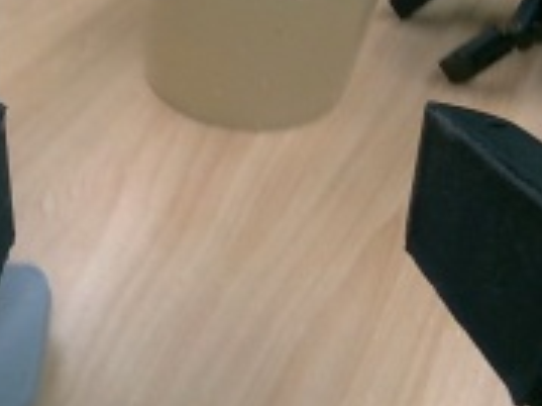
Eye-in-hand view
How far away does the surface at [519, 271] sit from the point where this was shot?
Answer:
About 3.5 inches.
Give me the difference in range between the surface at [531, 25] and the surface at [174, 392], the first being farther.
Answer:
It's 5.7 inches deeper.
Estimate the camera's range to the surface at [452, 153].
Answer:
The depth is 4.0 inches.
Depth to the surface at [110, 198], please.
Answer:
Approximately 13.3 inches.
Checking: how far is the surface at [198, 46] from my camera right now?
Answer:
About 13.9 inches.
Find the real distance, not the image one, between the surface at [177, 65] and the surface at [519, 271].
Answer:
Estimated: 12.1 inches.
